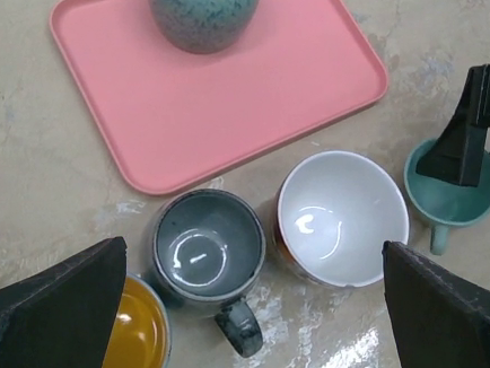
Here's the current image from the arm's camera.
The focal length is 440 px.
In this shot, the vertical image direction of the pink tray seen at (181, 116) with respect to the teal cup seen at (446, 204) is up.
Left/right direction to push the teal cup seen at (446, 204) to the pink tray seen at (181, 116): left.
